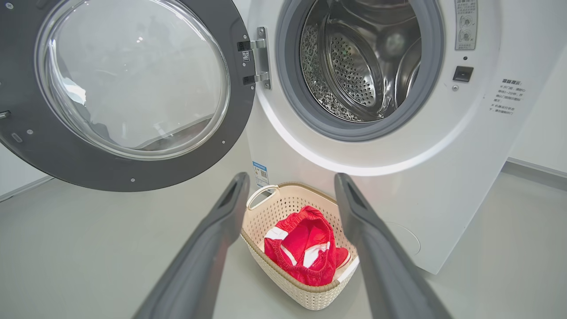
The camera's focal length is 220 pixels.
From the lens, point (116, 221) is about 0.713 m away.
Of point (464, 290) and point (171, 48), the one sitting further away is point (464, 290).
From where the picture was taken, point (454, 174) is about 0.355 m away.
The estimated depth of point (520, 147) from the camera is 0.718 m.
